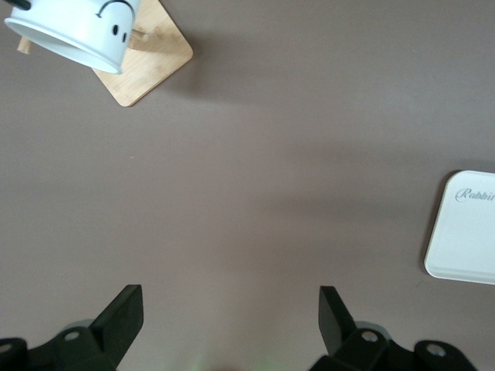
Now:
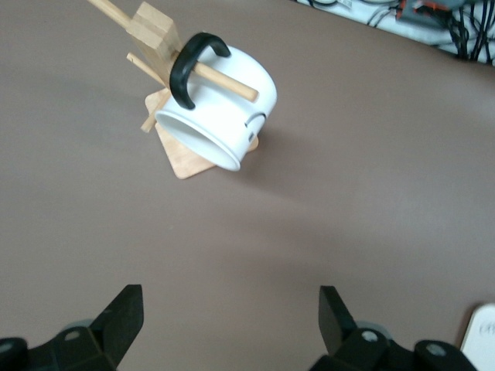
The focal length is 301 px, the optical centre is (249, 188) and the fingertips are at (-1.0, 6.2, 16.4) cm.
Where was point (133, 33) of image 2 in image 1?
out of view
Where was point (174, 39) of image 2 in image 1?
out of view
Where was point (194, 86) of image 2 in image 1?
out of view
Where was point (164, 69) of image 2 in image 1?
out of view
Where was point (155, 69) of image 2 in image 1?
out of view
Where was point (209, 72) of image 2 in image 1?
out of view
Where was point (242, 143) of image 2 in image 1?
[107, 40]
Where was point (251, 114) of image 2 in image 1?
[104, 2]
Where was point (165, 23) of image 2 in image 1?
out of view
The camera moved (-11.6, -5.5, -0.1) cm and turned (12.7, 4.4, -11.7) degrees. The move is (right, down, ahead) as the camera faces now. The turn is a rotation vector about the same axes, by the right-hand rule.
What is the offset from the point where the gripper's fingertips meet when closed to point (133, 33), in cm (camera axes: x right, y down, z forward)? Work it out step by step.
Match in image 1: out of view, so can't triangulate
Depth by eye ≈ 20.6 cm
Right of the camera ≈ -8.1 cm
Down from the camera ≈ -10.8 cm
From the fingertips = (right, down, depth) - fingertips = (-8.1, -10.8, 20.6) - (-1.0, 6.2, 16.4) = (-7.1, -17.0, 4.2) cm
Between the fingers? no
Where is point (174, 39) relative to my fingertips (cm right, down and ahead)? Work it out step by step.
Match in image 1: out of view, so can't triangulate
Depth by eye ≈ 22.4 cm
Right of the camera ≈ -5.7 cm
Down from the camera ≈ -11.2 cm
From the fingertips = (right, down, depth) - fingertips = (-5.7, -11.2, 22.4) - (-1.0, 6.2, 16.4) = (-4.7, -17.4, 6.0) cm
Between the fingers? no
